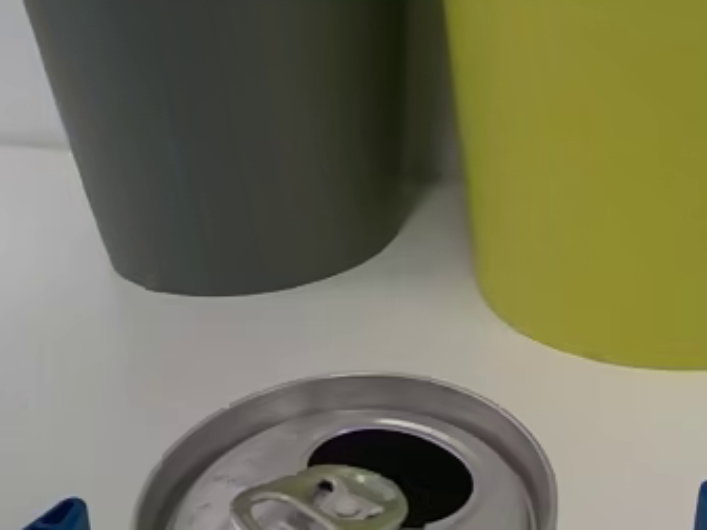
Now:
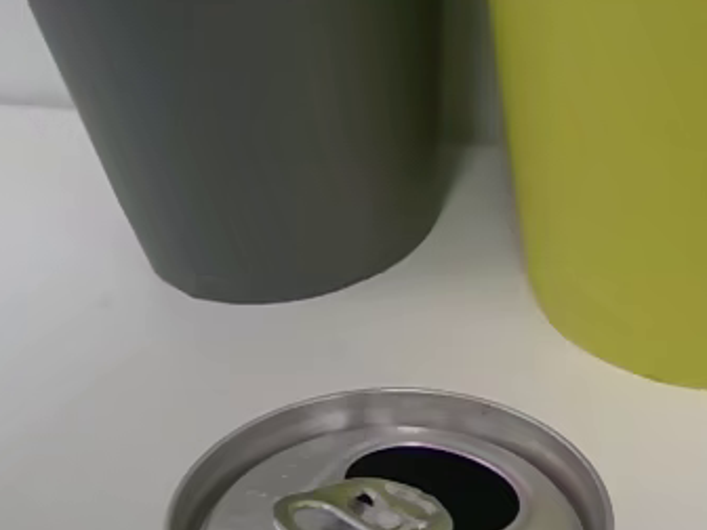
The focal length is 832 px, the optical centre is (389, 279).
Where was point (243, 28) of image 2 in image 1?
[218, 14]
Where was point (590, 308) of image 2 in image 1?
[538, 290]
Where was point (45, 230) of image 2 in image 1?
[13, 240]
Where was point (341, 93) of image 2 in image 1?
[308, 87]
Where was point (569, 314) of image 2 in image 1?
[518, 301]
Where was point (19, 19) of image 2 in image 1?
[8, 60]
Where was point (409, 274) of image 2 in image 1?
[367, 278]
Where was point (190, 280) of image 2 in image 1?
[152, 275]
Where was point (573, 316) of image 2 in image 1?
[522, 303]
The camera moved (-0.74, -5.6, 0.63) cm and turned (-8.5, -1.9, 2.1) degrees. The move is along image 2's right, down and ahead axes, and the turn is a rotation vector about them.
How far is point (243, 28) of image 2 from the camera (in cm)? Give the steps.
Same point in image 1: (218, 14)
Lens distortion: small
With the camera's turn undone = (218, 14) rotated by (8.5, 1.9, -2.1) degrees = (225, -121)
Shift in y = -121 − 28 = -149 px
Pixels from centre = -121 − 279 = -400 px
Depth = (focal length × move down − pixels from centre × move ahead) ÷ shift = (832 × (-5.6) − (-400) × 0.63) ÷ (-149) = (-4659.2 − (-252)) ÷ (-149) = -4407.2 ÷ (-149) = 29.6 cm
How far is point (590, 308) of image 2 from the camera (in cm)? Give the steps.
Same point in image 1: (538, 290)
Lens distortion: small
With the camera's turn undone = (538, 290) rotated by (8.5, 1.9, -2.1) degrees = (566, 159)
Shift in y = 159 − 308 = -149 px
Pixels from centre = 159 − 279 = -120 px
Depth = (focal length × move down − pixels from centre × move ahead) ÷ shift = (832 × (-5.6) − (-120) × 0.63) ÷ (-149) = (-4659.2 − (-75.6)) ÷ (-149) = -4583.6 ÷ (-149) = 30.8 cm
